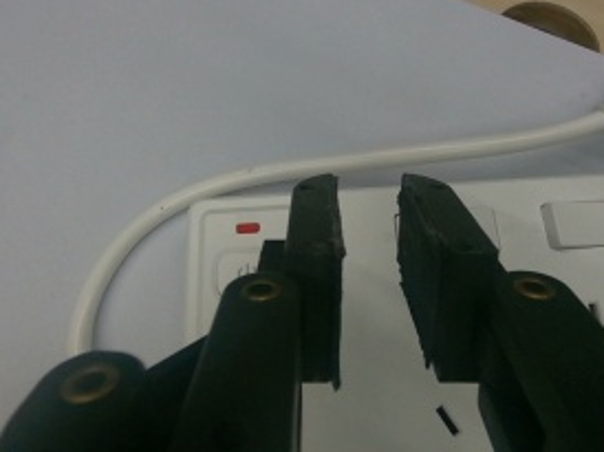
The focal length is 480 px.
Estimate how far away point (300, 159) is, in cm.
16.8
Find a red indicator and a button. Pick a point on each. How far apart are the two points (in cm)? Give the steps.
Red indicator: at (245, 228), depth: about 14.1 cm
Button: at (594, 223), depth: about 13.9 cm
Difference across the image: about 10.2 cm
Depth difference = 14.1 - 13.9 = 0.2 cm
Total distance = sqrt(difference across the image^2 + depth difference^2) = sqrt(10.2^2 + 0.2^2) = 10.2 cm
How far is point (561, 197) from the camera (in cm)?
14.3
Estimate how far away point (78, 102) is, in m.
0.191
